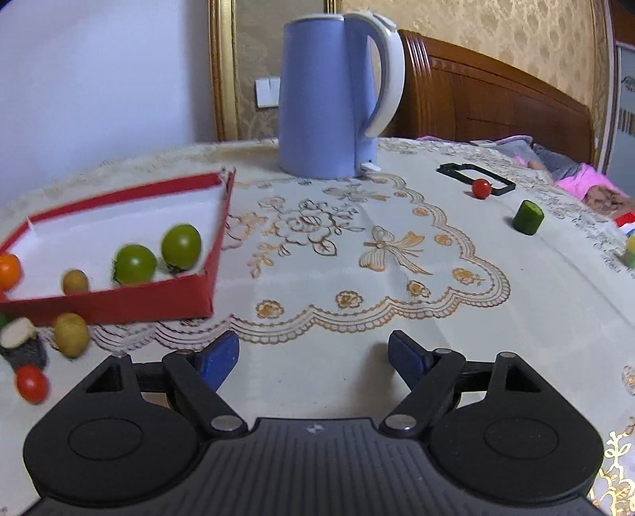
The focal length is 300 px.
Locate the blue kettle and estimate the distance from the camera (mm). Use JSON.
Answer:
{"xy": [329, 99], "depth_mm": 327}

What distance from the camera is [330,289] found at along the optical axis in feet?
0.66

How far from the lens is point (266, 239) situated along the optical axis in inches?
10.13

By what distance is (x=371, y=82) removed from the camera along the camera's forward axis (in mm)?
326

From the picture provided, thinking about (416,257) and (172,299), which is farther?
(416,257)

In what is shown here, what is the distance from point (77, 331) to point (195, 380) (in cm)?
13.7

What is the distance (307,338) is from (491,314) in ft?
0.41

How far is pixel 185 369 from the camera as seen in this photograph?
0.257 ft

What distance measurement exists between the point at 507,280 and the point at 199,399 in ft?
0.77

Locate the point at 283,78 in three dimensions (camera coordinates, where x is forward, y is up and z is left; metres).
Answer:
(0.344, 0.253, 0.042)

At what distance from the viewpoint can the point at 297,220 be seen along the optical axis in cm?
28.3

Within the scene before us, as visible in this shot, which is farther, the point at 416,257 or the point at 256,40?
the point at 256,40

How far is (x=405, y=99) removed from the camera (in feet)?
2.89

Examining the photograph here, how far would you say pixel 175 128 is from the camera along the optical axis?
2.665ft

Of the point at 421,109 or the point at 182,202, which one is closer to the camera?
the point at 182,202

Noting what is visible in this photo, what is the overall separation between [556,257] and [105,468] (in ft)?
1.15

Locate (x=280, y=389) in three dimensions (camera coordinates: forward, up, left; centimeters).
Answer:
(14.0, -6.3, 1.7)

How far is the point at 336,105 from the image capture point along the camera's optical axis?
331 mm
